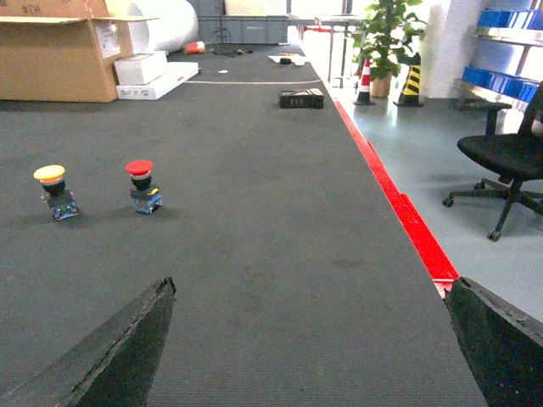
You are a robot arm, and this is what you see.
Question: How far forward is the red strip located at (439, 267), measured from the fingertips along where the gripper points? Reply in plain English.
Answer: Approx. 27.9cm.

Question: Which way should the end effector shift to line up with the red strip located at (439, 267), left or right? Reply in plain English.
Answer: Confirmed: right.

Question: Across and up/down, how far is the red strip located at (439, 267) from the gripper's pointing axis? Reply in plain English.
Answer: The gripper should go 20.2cm right and 22.0cm down.

